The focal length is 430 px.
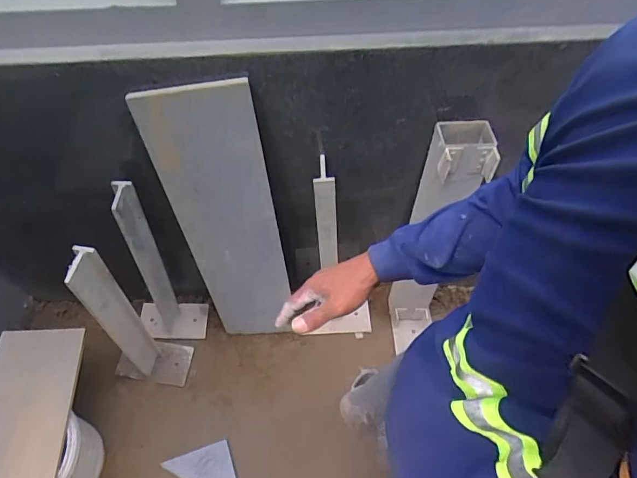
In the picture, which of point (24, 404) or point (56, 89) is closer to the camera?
point (56, 89)

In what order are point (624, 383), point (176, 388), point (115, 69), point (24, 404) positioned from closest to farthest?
point (624, 383), point (115, 69), point (24, 404), point (176, 388)

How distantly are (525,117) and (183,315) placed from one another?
4.017 ft

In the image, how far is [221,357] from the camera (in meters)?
1.454

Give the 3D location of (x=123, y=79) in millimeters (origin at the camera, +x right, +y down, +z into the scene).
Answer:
(-398, -325, 831)

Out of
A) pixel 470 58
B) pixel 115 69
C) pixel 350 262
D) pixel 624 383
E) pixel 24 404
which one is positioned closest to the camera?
pixel 624 383

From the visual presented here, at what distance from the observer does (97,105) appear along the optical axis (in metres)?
0.892

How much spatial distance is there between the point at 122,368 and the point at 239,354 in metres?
0.406

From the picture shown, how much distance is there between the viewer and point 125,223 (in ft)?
3.326

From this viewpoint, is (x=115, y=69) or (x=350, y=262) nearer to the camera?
(x=350, y=262)

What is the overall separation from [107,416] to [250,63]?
119.9 cm

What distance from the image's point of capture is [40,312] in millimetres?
1499

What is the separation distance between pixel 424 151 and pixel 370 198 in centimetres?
19.4

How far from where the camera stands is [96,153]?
102.6 centimetres

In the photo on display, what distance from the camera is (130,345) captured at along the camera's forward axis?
3.829ft

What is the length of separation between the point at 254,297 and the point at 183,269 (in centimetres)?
30.0

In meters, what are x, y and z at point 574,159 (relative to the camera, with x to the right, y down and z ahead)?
(0.160, -0.051, 0.288)

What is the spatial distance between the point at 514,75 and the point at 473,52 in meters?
0.113

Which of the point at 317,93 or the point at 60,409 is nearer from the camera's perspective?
the point at 317,93

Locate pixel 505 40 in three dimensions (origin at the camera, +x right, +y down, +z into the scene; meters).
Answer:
(0.364, -0.392, 0.886)

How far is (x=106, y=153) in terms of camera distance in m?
1.029

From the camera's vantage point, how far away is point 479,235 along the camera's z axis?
54.1cm

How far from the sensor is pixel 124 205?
3.256ft
